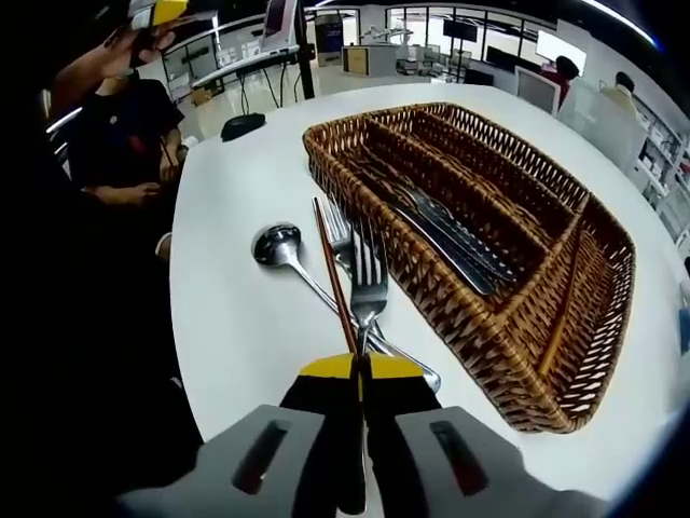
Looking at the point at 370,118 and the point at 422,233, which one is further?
the point at 370,118

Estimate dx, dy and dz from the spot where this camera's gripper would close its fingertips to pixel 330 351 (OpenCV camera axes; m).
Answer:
(-0.029, 0.009, 0.007)

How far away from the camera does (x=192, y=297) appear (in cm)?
16.1

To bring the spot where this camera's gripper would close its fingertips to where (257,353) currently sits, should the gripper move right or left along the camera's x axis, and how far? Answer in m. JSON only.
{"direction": "left", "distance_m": 0.081}

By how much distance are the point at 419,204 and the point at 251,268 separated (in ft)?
0.527

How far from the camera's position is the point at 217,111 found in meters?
3.160

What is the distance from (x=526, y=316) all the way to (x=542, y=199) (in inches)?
4.94

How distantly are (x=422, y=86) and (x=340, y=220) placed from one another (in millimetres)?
595

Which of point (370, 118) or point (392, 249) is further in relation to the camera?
point (370, 118)

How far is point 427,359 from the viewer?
0.427 ft

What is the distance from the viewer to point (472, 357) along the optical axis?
4.49 inches

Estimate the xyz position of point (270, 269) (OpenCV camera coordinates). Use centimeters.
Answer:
(-7.3, 1.5, 17.7)

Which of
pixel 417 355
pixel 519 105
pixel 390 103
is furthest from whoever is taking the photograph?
pixel 519 105

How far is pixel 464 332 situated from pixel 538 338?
0.079m

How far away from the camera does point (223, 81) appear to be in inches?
157.71

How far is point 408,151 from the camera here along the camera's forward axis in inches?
8.43

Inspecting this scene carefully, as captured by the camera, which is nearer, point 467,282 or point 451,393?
point 451,393

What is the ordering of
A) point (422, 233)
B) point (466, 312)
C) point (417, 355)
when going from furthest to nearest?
point (422, 233)
point (417, 355)
point (466, 312)

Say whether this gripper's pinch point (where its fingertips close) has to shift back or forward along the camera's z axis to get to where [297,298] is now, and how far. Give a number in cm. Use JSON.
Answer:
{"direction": "forward", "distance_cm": 3.2}

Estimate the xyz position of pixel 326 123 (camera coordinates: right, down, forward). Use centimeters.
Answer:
(-3.7, -14.8, 23.2)

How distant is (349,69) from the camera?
3988 millimetres

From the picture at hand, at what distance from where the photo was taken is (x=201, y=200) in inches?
9.67

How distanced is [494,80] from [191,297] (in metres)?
4.747

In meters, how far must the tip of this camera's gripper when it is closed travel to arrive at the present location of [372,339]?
0.011

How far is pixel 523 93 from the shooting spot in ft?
3.888

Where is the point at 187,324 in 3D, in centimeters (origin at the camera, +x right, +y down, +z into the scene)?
(-14.5, 6.2, 14.5)

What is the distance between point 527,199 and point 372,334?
0.692 feet
